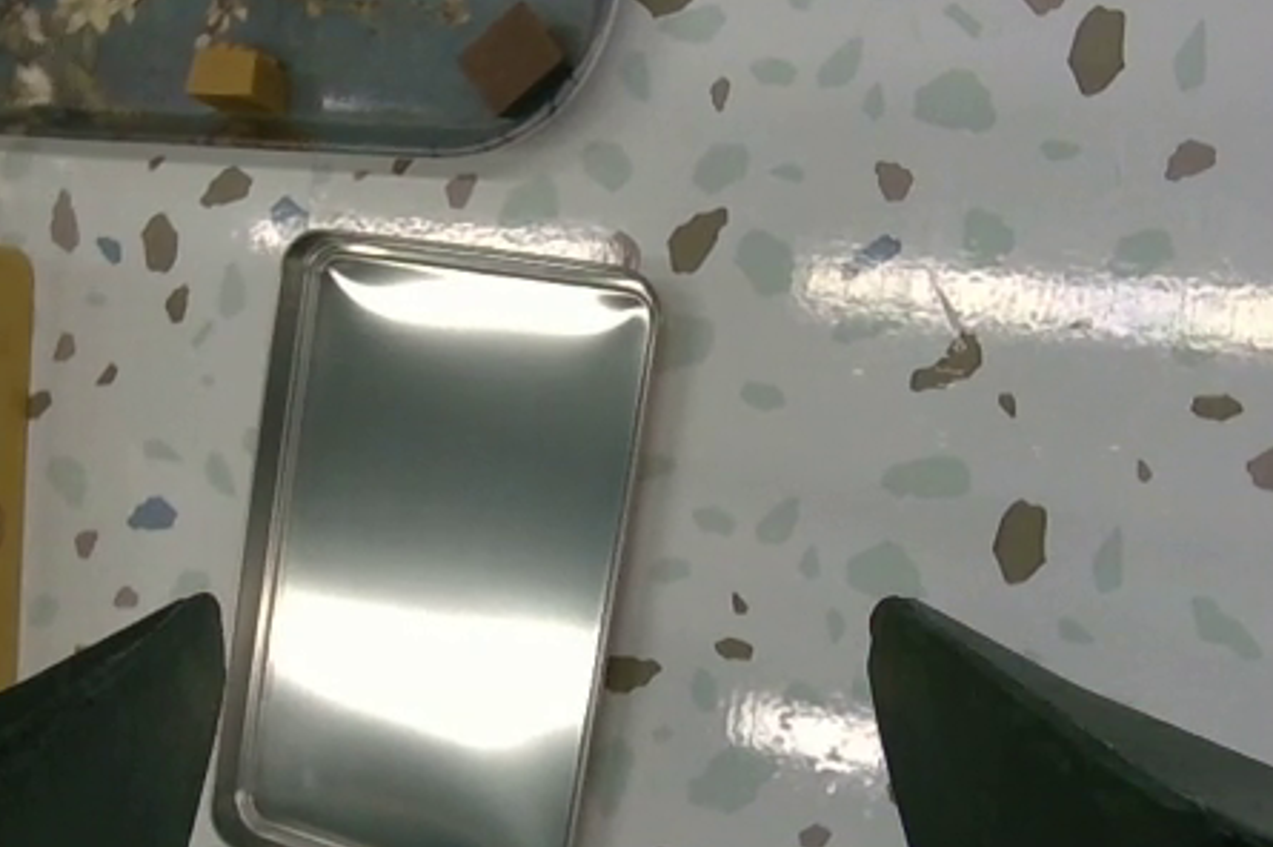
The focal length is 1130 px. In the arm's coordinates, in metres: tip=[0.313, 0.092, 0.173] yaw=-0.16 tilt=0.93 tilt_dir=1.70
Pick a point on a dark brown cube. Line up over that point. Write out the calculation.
Dark brown cube: at (516, 58)
Spot straight below the gripper: (768, 559)
Offset right in the image ≈ -0.061 m
Offset up in the image ≈ 0.132 m
Image right, in the arm's axes = (cos(yaw), sin(yaw)) = (cos(-0.16), sin(-0.16)) = (0.987, -0.159)
Image up, in the arm's axes = (-sin(yaw), cos(yaw)) = (0.159, 0.987)
Move = offset right × image right + offset up × image up = -0.061 × (0.987, -0.159) + 0.132 × (0.159, 0.987) = (-0.039, 0.140) m
Goal = tip + move = (0.313, 0.092) + (-0.039, 0.140) = (0.274, 0.232) m
Length of the move = √((-0.039)² + 0.140²) = 0.145 m
Already lined up (within 0.02 m)? 0.145 ≥ 0.02, so no
